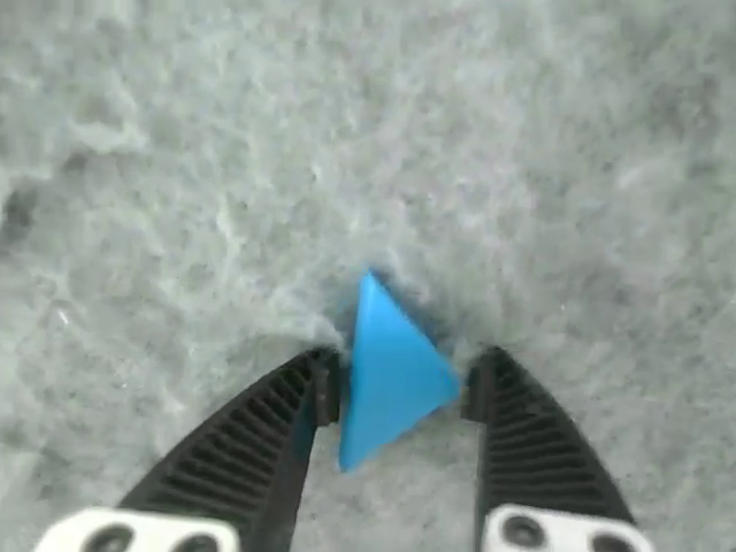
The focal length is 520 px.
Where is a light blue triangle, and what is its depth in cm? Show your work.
Location: (403, 380)
Endpoints: (351, 371), (460, 385)
Span in pixels = √((460 − 351)² + (385 − 371)²) = 110 px
Actual span ≈ 2.6 cm
Distance = focal length × actual span / span in pixels = 520 × 2.6 / 110 = 12.3 cm
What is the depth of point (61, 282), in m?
0.105
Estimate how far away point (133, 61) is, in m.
0.094
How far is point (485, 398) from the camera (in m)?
0.105
